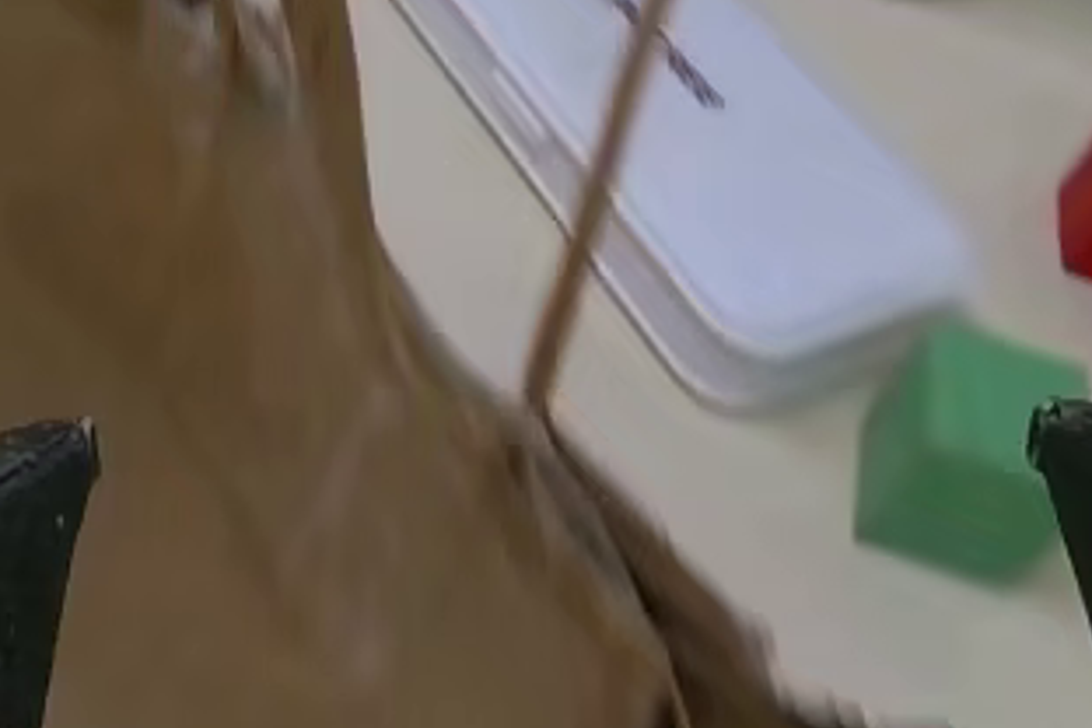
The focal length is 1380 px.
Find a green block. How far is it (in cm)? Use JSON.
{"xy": [953, 498], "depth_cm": 32.0}
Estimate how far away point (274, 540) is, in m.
0.197
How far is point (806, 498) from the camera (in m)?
0.344
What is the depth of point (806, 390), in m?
0.359
